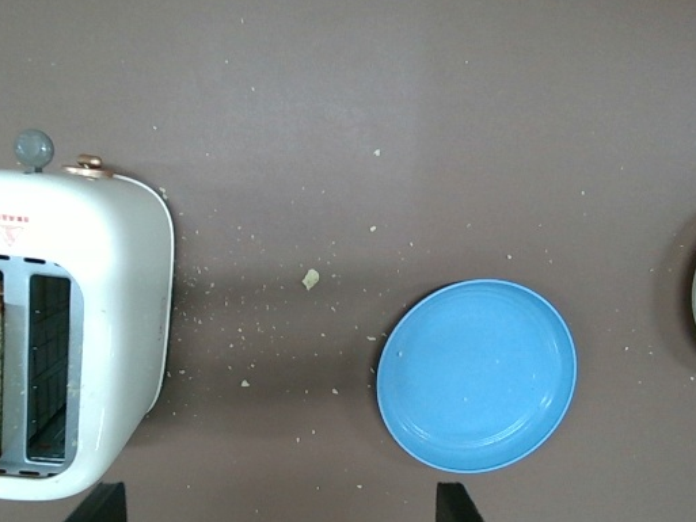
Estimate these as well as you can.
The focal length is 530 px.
Give the end-effector-frame move to the toaster at (117, 289), all three parts. A rough figure will do.
Answer:
119 millimeters to the left, 50 millimeters up, 181 millimeters forward
